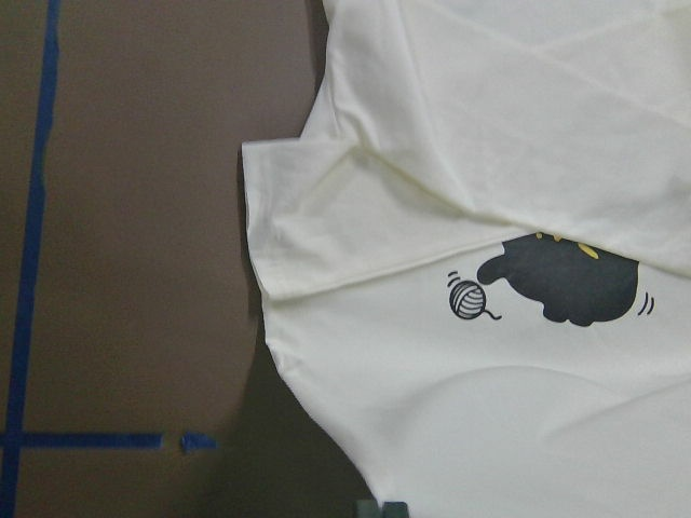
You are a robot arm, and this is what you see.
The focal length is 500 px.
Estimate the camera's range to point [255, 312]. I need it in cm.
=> 35.7 cm.
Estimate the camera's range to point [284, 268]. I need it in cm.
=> 35.8 cm.
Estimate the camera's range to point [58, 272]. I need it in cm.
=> 33.0 cm.
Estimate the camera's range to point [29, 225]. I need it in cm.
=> 32.7 cm.
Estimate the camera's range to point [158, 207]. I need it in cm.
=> 34.5 cm.
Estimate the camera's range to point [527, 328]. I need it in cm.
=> 38.7 cm.
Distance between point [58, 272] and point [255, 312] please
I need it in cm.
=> 13.1 cm.
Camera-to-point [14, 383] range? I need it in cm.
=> 32.2 cm.
